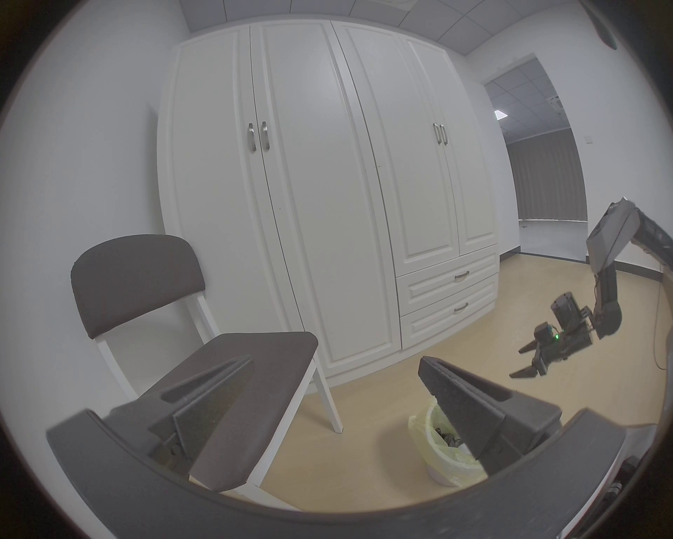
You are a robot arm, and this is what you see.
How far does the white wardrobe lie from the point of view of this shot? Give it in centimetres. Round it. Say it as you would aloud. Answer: fifty-nine centimetres
